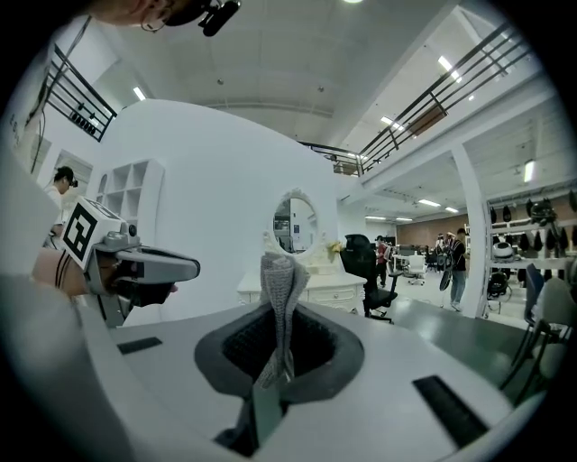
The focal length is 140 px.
How far is the surface at (192, 176) from me, looking through this camera? [feet] -> approximately 3.9 feet
Check which of the surface at (396, 141) and the surface at (168, 270) is farther from the camera. -> the surface at (396, 141)
Looking at this photo, is the surface at (362, 210) or the surface at (239, 296) farther from where the picture was taken? -> the surface at (362, 210)
Guess how far the surface at (392, 180) is from the lens. [feet] -> approximately 7.9 feet
Checking: how far is the surface at (190, 119) from my camera right now? [feet] -> approximately 4.0 feet
Work out how far the surface at (362, 210) is from the surface at (190, 119). [feet] -> approximately 16.3 feet
Quick check: how far is the surface at (168, 270) from the surface at (239, 296)? [feet] -> approximately 2.6 feet
